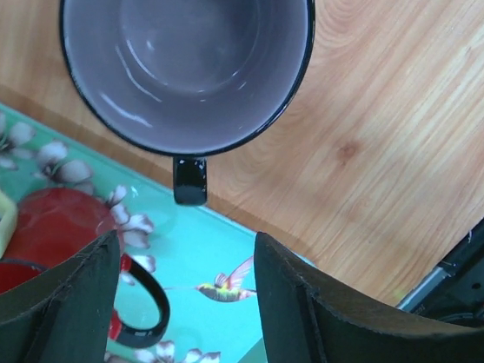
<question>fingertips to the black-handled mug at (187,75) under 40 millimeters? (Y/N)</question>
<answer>N</answer>
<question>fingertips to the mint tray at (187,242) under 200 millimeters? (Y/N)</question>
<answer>Y</answer>
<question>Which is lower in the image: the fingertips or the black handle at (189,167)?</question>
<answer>the fingertips</answer>
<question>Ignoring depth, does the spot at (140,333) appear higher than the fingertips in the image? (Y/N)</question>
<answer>N</answer>
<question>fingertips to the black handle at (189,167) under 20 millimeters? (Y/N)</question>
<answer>N</answer>
